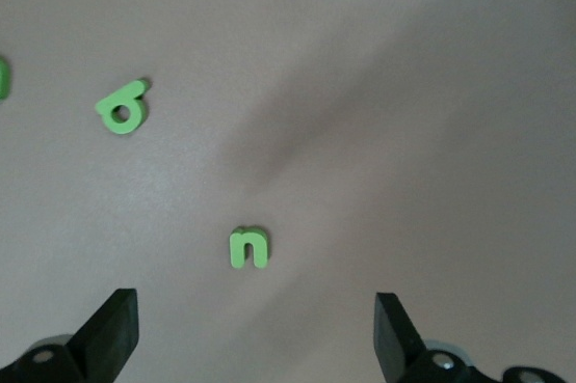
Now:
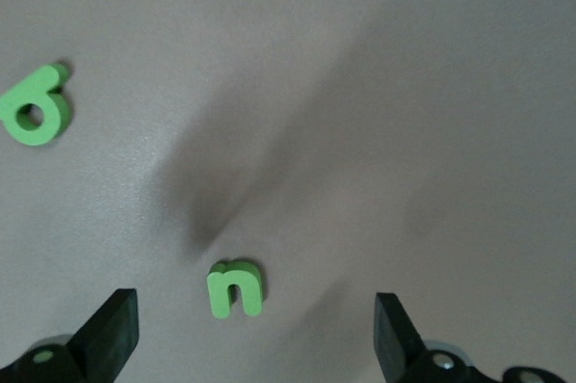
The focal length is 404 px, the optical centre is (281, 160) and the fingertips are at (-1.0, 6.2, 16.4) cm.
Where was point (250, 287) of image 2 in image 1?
[260, 246]
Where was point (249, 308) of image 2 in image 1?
[258, 262]
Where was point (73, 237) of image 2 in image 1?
[133, 203]
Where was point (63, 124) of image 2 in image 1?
[142, 120]
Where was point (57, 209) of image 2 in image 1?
[126, 182]
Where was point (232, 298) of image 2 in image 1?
[246, 253]
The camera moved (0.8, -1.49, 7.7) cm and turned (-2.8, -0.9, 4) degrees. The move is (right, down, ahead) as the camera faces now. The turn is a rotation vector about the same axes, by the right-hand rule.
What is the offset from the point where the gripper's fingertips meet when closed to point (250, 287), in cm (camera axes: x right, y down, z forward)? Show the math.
Same point in image 1: (260, 246)
Lens distortion: small
With the camera's turn undone = (260, 246) rotated by (2.8, 0.9, -4) degrees = (272, 227)
Parallax in y = 227 − 287 = -60 px
Pixels from centre = 227 − 160 = 67 px
Depth = (focal length × move down − pixels from centre × move ahead) ÷ parallax = (404 × (-1.49) − 67 × 7.7) ÷ (-60) = (-601.96 − 515.9) ÷ (-60) = -1117.86 ÷ (-60) = 18.6 cm
Right of the camera = (x − centre x) × depth ÷ focal length = (250 − 281) × 18.6 ÷ 404 = -1.4 cm
Down from the camera = (y − centre y) × depth ÷ focal length = (287 − 160) × 18.6 ÷ 404 = 5.8 cm
Offset = (right, down, depth) − fingertips = (-1.4, 5.8, 18.6) − (-1.0, 6.2, 16.4) = (-0.4, -0.4, 2.2) cm
Would the fingertips close on that exact spot? no
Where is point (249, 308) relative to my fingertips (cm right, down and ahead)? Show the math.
Same point in image 1: (258, 262)
Lens distortion: small
With the camera's turn undone = (258, 262) rotated by (2.8, 0.9, -4) degrees = (271, 242)
Parallax in y = 242 − 308 = -66 px
Pixels from centre = 242 − 160 = 82 px
Depth = (focal length × move down − pixels from centre × move ahead) ÷ parallax = (404 × (-1.49) − 82 × 7.7) ÷ (-66) = (-601.96 − 631.4) ÷ (-66) = -1233.36 ÷ (-66) = 18.7 cm
Right of the camera = (x − centre x) × depth ÷ focal length = (249 − 281) × 18.7 ÷ 404 = -1.5 cm
Down from the camera = (y − centre y) × depth ÷ focal length = (308 − 160) × 18.7 ÷ 404 = 6.9 cm
Offset = (right, down, depth) − fingertips = (-1.5, 6.9, 18.7) − (-1.0, 6.2, 16.4) = (-0.5, 0.7, 2.3) cm
Would the fingertips close on that exact spot? no
